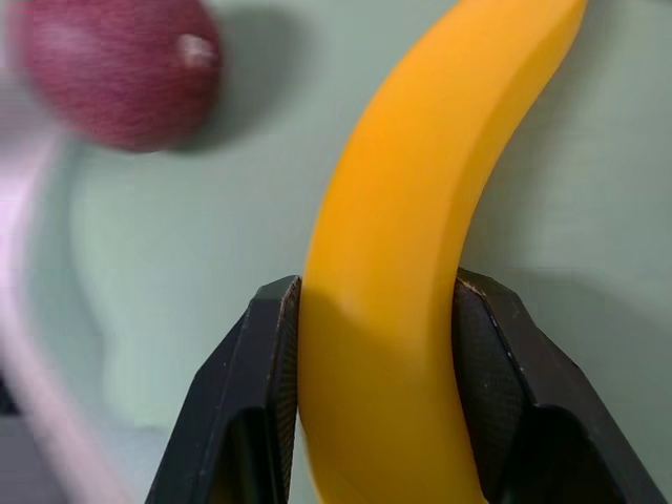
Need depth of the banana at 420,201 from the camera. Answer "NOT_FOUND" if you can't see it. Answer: about 8.1cm
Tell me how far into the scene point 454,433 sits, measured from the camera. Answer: about 7.4cm
